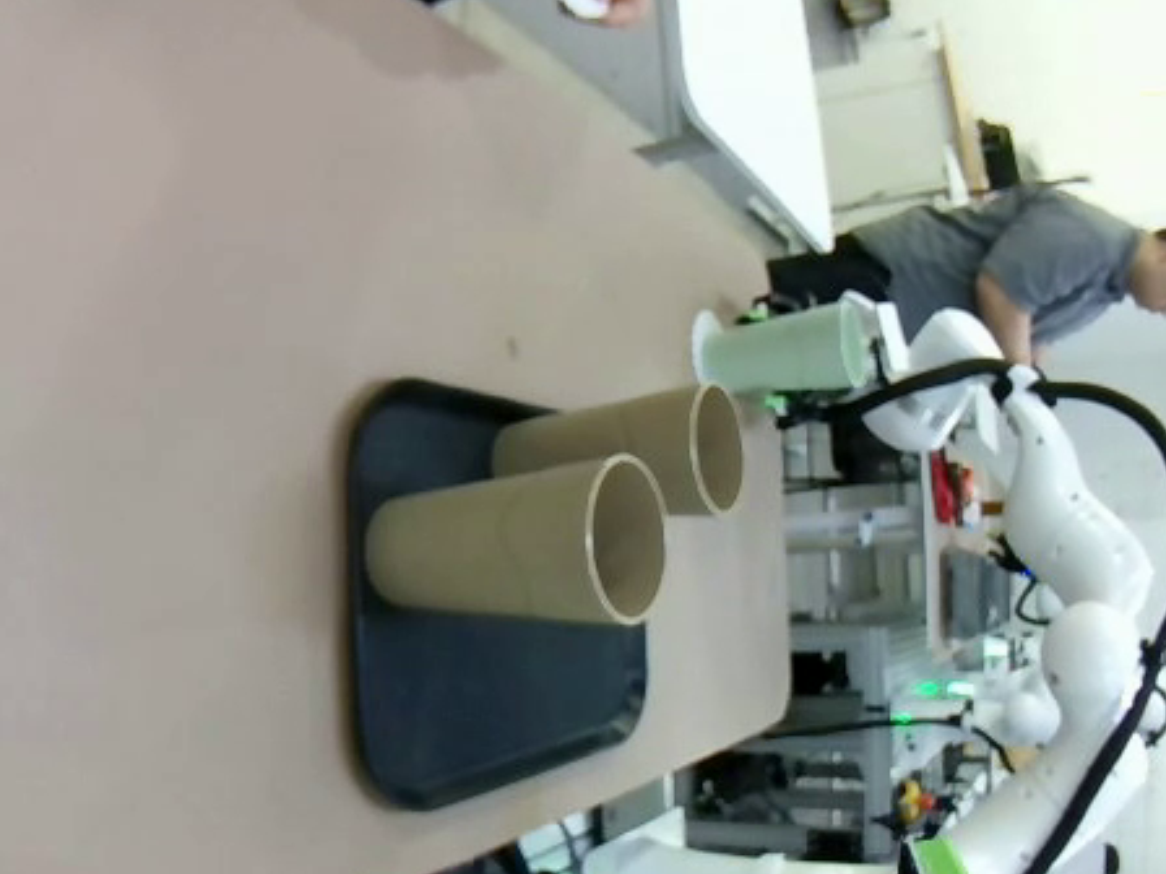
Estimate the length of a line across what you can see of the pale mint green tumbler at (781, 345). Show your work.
True size ~ 7.5 cm
Edges: (779, 319), (786, 392)
Size in pixels = sqrt((786 - 779)**2 + (392 - 319)**2) = 73 px
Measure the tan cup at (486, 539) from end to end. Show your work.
True size ~ 16.8 cm
Edges: (368, 539), (662, 539)
Size in pixels = 662 - 368 = 294 px
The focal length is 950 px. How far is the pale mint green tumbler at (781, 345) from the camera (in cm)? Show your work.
Distance from the camera = focal length * true size / size in pixels = 950 * 7.5 / 73 = 97.6 cm
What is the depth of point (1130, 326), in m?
4.060
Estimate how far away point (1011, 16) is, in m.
3.887
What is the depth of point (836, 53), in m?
4.262
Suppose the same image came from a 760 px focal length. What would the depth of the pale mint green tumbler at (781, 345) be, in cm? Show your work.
Distance from the camera = focal length * true size / size in pixels = 760 * 7.5 / 73 = 78.1 cm
